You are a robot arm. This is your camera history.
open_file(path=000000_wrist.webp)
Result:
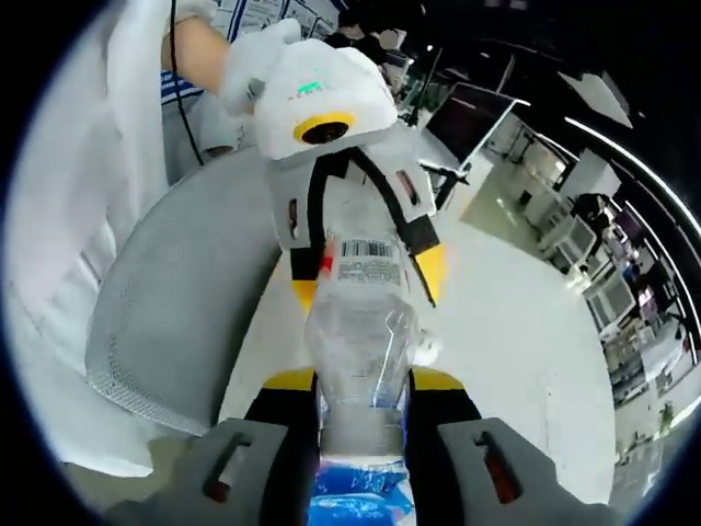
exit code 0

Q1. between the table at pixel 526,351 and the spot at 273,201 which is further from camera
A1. table at pixel 526,351

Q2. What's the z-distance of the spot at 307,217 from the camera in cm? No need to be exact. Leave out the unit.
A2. 15

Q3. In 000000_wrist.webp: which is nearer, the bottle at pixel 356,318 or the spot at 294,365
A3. bottle at pixel 356,318

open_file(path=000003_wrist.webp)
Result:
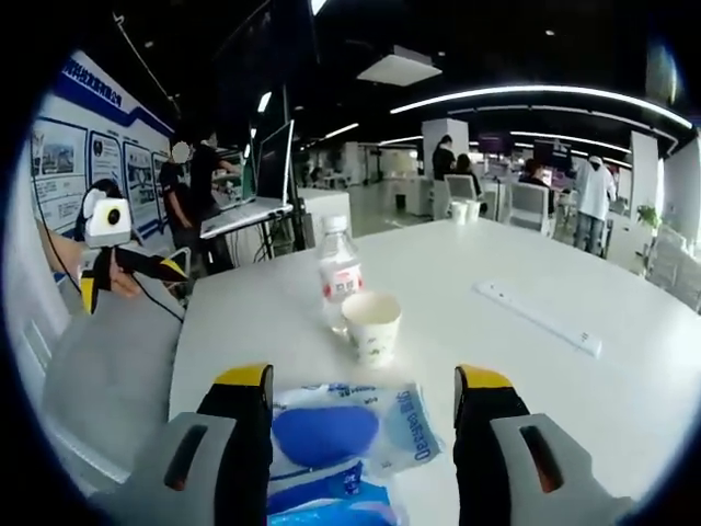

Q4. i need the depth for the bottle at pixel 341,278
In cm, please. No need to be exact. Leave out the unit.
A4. 30

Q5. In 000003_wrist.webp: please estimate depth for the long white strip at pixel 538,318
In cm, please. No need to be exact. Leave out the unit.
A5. 32

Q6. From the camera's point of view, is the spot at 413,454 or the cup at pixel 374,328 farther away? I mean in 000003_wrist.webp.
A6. cup at pixel 374,328

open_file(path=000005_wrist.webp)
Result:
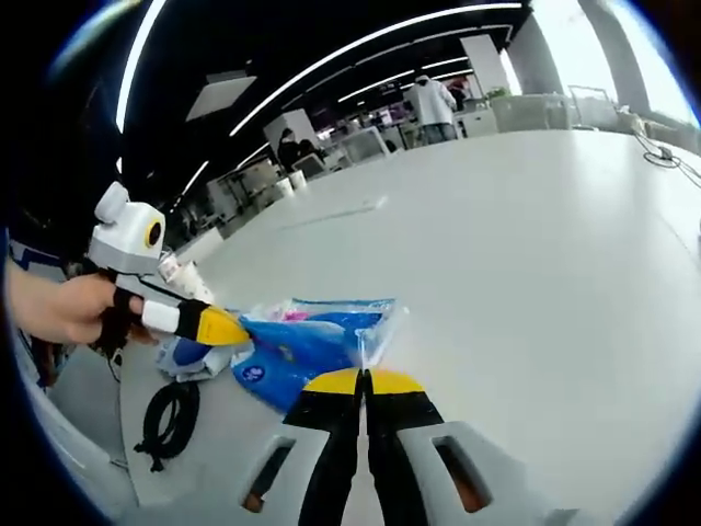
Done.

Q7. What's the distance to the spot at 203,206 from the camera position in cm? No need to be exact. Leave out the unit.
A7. 434

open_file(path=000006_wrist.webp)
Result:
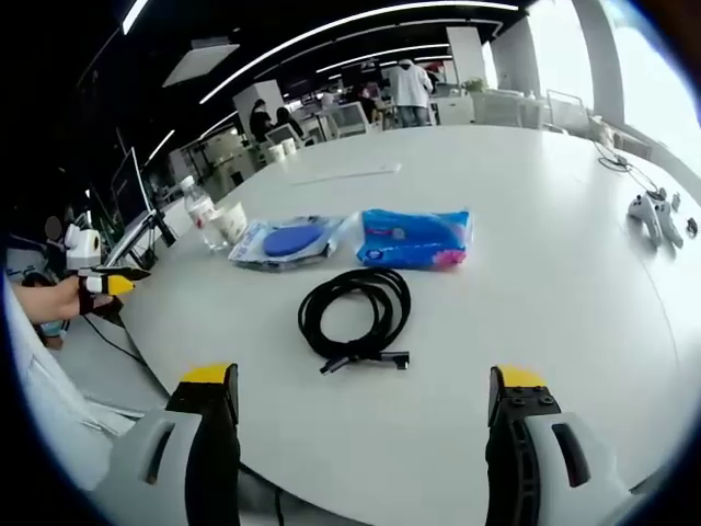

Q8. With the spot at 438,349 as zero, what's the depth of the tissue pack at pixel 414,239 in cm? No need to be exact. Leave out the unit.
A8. 9

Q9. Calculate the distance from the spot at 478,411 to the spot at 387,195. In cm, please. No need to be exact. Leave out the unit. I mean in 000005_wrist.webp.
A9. 39

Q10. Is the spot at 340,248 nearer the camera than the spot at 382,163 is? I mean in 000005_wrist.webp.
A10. Yes

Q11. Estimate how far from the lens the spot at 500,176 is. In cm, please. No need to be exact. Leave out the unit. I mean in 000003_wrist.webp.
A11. 281

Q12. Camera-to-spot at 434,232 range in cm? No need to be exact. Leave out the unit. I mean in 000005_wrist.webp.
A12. 25

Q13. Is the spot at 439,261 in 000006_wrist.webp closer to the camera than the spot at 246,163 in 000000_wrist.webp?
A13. Yes

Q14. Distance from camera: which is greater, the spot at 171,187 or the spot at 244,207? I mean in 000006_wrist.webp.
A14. spot at 171,187

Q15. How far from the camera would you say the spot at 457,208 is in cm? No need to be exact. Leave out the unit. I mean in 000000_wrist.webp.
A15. 203

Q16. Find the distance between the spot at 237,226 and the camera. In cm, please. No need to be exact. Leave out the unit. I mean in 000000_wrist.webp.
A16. 29

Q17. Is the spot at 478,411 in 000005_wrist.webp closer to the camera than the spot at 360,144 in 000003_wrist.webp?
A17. Yes

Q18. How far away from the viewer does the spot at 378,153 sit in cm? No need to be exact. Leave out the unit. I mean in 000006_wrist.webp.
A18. 64

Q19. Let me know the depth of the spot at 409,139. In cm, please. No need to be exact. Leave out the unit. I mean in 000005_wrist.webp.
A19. 300

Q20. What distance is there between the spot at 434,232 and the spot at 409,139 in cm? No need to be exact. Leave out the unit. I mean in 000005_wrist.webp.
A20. 338

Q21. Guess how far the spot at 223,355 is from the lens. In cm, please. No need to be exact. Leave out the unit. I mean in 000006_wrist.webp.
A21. 23

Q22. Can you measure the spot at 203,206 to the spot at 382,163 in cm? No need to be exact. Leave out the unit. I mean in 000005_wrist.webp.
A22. 529

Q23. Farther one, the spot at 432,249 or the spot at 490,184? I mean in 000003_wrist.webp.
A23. spot at 490,184

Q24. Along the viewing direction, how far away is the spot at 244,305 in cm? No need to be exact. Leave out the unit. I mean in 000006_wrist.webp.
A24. 28

